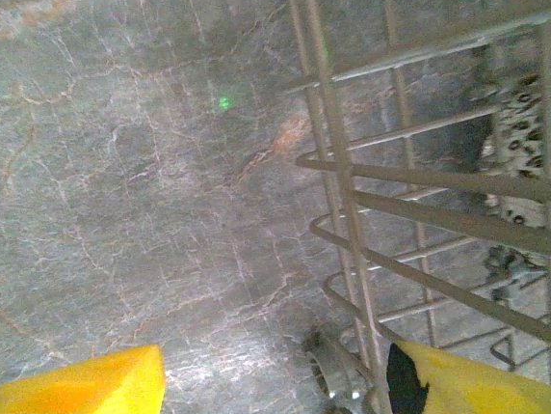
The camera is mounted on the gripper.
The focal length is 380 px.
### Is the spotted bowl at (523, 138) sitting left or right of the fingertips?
right

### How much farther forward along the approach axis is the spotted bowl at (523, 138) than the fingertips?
0.138 m

